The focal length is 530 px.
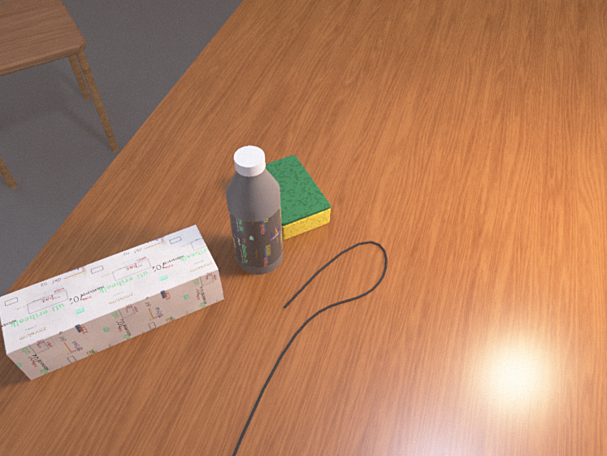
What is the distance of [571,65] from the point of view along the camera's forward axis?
900 mm

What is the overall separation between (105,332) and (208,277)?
118mm

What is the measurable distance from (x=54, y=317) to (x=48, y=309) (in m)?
0.01

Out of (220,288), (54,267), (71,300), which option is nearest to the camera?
(71,300)

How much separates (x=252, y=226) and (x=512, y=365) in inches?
12.18

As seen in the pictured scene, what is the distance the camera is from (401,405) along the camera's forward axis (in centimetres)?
52.8

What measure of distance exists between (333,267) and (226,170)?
219 mm

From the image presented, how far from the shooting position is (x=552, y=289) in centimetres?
61.5

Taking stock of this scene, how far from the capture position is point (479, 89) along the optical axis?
857mm

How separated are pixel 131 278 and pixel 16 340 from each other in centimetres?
11.9

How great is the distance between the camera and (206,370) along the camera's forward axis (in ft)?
1.81

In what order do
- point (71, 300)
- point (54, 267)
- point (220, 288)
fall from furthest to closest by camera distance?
1. point (54, 267)
2. point (220, 288)
3. point (71, 300)

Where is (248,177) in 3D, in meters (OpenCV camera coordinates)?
(-0.055, -0.050, 0.523)

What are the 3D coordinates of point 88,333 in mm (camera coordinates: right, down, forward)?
(-217, 106, 533)

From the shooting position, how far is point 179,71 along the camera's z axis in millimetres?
2375

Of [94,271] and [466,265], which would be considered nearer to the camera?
[94,271]

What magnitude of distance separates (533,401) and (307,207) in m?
0.32

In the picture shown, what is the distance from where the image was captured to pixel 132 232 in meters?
0.67

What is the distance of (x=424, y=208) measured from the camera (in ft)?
2.28

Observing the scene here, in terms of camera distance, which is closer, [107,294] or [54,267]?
[107,294]

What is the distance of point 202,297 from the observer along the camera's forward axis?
583mm

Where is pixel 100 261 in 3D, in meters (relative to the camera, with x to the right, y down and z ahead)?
(-0.217, 0.035, 0.564)
